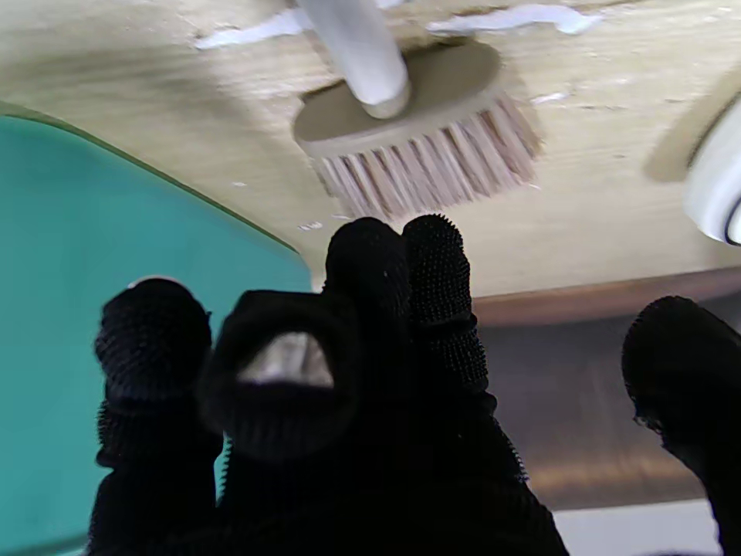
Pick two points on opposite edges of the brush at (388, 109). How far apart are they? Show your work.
True span ≈ 8.5 cm
Edges: (303, 106), (522, 116)
Span in the image = √((522 − 303)² + (116 − 106)²) = 219 px
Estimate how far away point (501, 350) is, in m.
0.460
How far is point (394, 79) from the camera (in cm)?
12.8
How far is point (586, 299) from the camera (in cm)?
45.4
